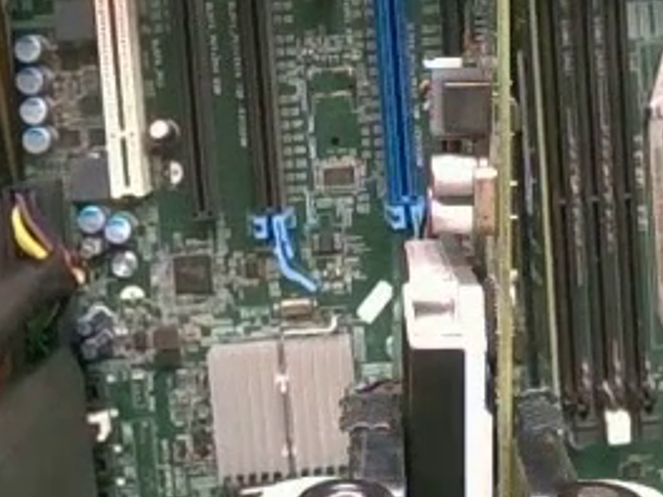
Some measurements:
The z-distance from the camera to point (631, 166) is 30.0 centimetres.
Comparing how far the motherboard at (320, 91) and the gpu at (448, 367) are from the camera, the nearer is the gpu.
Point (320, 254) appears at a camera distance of 31.1 centimetres.
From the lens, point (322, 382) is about 31.3 centimetres away.
